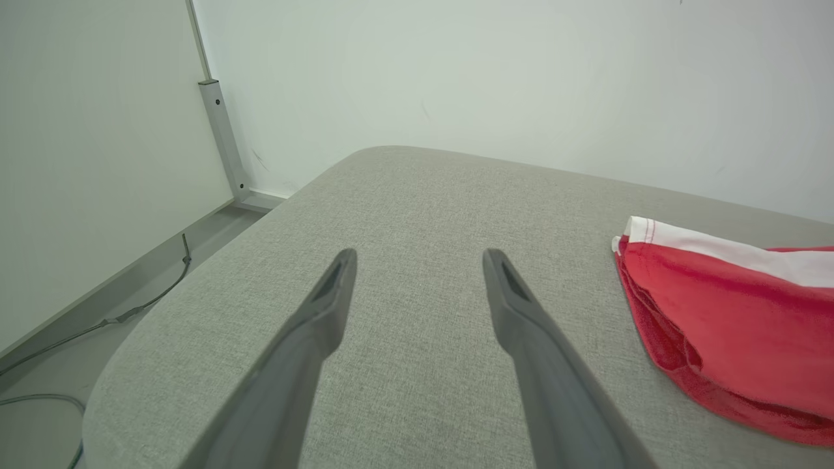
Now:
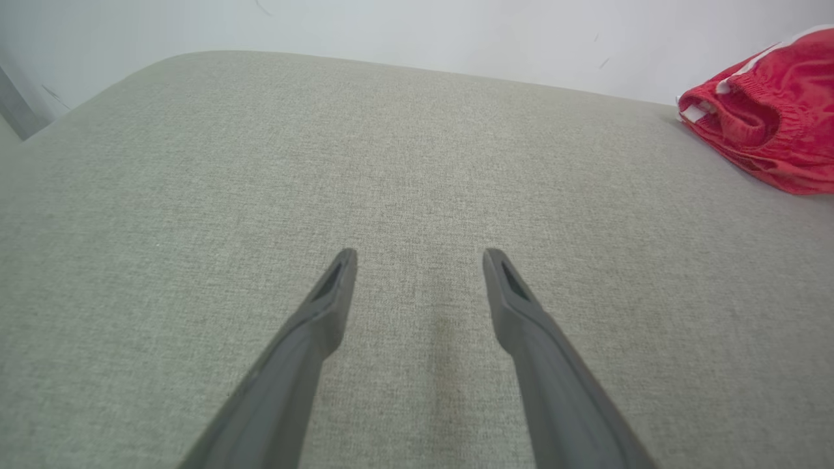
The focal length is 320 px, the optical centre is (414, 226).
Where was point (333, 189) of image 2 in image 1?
[525, 264]
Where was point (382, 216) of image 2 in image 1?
[564, 288]
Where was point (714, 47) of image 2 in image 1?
out of view
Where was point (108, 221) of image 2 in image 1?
[381, 264]
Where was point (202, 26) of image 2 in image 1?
[380, 121]
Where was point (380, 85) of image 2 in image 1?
[536, 184]
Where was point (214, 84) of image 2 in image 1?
[415, 174]
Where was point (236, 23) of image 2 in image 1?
[405, 121]
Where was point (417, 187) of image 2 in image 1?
[586, 270]
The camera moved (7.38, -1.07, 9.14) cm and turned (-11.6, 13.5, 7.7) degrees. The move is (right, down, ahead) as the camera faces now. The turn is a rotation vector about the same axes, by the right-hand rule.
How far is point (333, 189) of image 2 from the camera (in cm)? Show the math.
Same point in image 1: (525, 264)
Lens distortion: small
With the camera's turn undone = (525, 264) rotated by (11.6, -13.5, -7.7) degrees = (445, 189)
Parallax in x = 445 - 333 = 112 px
Pixels from centre = 445 - 414 = 31 px
Depth = (focal length * move right - pixels from centre * move ahead) / parallax = (320 * 7.38 - 31 * 9.14) / 112 = (2361.6 - 283.34) / 112 = 2078.26 / 112 = 18.6 cm
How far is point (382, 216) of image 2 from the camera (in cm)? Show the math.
Same point in image 1: (564, 288)
Lens distortion: small
With the camera's turn undone = (564, 288) rotated by (11.6, -13.5, -7.7) degrees = (481, 206)
Parallax in x = 481 - 382 = 99 px
Pixels from centre = 481 - 414 = 67 px
Depth = (focal length * move right - pixels from centre * move ahead) / parallax = (320 * 7.38 - 67 * 9.14) / 99 = (2361.6 - 612.38) / 99 = 1749.22 / 99 = 17.7 cm
